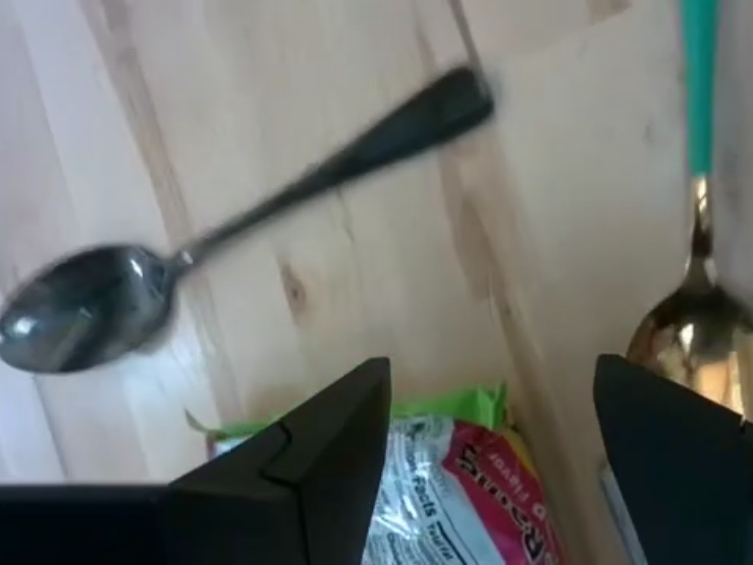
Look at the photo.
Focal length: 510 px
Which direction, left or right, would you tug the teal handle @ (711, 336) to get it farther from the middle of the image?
right

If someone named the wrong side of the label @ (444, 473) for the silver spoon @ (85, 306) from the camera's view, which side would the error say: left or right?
right

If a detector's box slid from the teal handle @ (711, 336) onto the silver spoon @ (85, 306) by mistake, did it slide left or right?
left

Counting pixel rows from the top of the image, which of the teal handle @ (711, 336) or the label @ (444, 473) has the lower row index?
the teal handle

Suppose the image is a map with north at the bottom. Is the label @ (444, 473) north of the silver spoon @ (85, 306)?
yes

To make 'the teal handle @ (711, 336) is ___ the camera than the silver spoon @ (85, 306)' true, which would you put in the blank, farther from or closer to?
closer to

